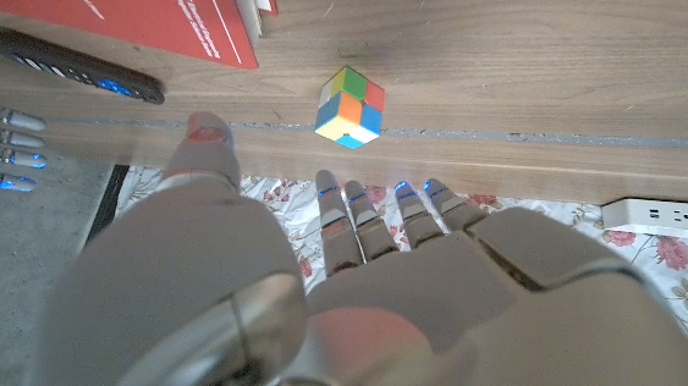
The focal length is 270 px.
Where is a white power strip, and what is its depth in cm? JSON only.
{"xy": [655, 218], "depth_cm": 45.8}
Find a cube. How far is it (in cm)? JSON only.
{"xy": [348, 125], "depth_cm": 25.7}
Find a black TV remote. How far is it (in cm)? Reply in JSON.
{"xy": [117, 76], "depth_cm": 30.0}
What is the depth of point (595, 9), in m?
0.173
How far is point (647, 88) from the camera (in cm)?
23.1
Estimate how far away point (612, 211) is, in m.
0.504
